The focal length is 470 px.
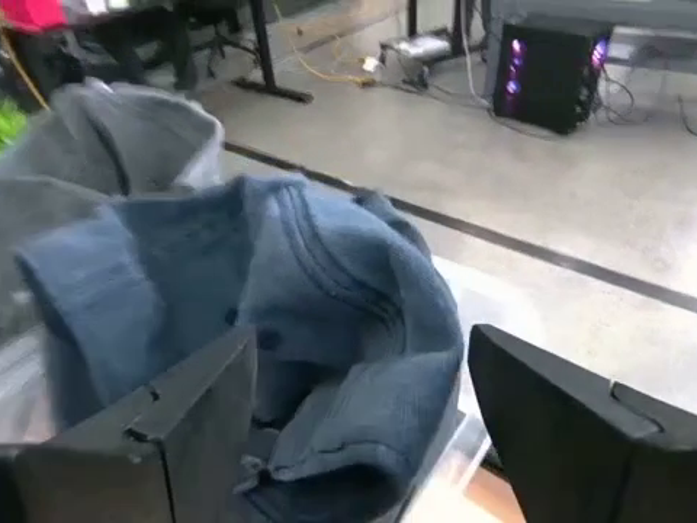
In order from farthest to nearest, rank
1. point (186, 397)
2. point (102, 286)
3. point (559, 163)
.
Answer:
point (559, 163), point (102, 286), point (186, 397)

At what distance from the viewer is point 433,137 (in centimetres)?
259.3

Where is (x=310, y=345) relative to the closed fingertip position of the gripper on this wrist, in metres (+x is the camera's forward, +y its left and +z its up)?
(0.057, 0.019, -0.011)

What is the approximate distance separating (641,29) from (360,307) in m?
2.848

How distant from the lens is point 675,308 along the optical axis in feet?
5.033

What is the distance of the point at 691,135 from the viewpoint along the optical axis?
2378 millimetres

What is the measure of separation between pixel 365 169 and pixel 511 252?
90.3 centimetres

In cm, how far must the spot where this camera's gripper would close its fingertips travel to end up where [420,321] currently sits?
3.0

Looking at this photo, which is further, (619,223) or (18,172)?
(619,223)

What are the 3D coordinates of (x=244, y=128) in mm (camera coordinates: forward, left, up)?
(2875, 645, 823)

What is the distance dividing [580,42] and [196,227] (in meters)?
2.556

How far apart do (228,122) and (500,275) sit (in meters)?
2.047

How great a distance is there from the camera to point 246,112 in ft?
10.078

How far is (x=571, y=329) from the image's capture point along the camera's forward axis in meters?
1.499

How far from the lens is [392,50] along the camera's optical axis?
3370mm

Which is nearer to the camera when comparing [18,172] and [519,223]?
[18,172]

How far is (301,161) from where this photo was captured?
2494 mm

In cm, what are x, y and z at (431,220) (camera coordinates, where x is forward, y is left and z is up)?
(199.8, -35.0, 17.5)

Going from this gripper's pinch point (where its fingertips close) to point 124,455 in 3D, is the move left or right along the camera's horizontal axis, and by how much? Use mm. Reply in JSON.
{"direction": "left", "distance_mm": 30}

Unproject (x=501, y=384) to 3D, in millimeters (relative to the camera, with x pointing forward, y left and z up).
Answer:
(91, -29, -23)

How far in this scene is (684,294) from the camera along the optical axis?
1580 mm

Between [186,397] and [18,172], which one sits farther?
[18,172]

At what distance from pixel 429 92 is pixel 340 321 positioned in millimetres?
3168

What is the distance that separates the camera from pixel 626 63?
2.455 m

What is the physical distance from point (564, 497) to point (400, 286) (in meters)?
0.078

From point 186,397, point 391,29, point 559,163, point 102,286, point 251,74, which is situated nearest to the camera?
point 186,397

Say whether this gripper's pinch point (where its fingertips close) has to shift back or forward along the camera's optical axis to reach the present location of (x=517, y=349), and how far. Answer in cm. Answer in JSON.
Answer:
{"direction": "back", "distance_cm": 1.9}
